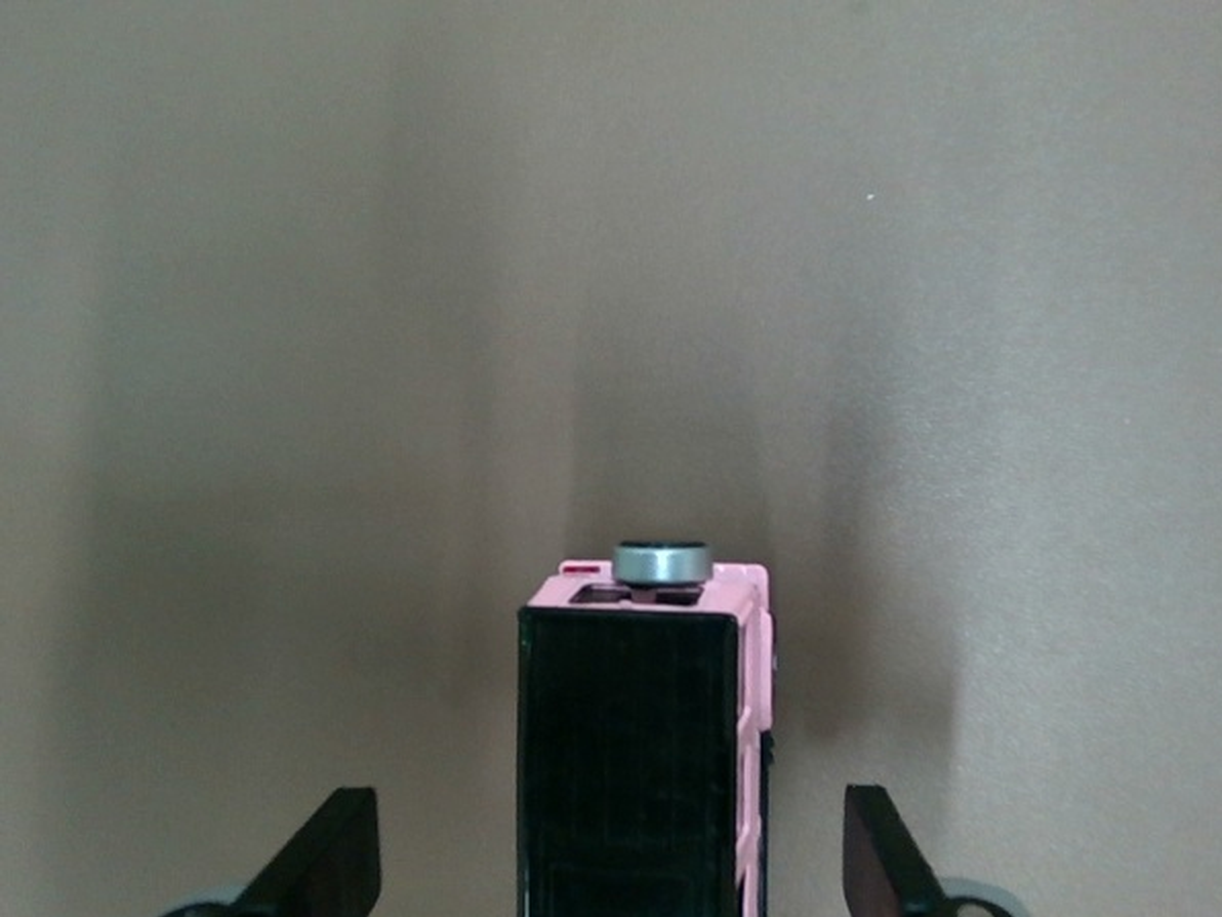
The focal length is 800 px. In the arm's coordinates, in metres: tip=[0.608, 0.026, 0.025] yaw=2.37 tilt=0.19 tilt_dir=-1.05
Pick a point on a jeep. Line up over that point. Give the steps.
Jeep: at (642, 768)
Where the gripper would land: (612, 801)
Error right in the picture ≈ 0.011 m
Error up in the picture ≈ 0.015 m
Picture right, in the arm's axes = (cos(yaw), sin(yaw)) = (cos(2.37), sin(2.37)) = (-0.717, 0.697)
Picture up, in the arm's axes = (-sin(yaw), cos(yaw)) = (-0.697, -0.717)
Move = error right × picture right + error up × picture up = 0.011 × (-0.717, 0.697) + 0.015 × (-0.697, -0.717) = (-0.018, -0.003) m
New position = tip + move = (0.608, 0.026) + (-0.018, -0.003) = (0.590, 0.023) m
Distance to move = √((-0.018)² + (-0.003)²) = 0.018 m
Lined up already (within 0.02 m)? 0.018 < 0.02, so yes
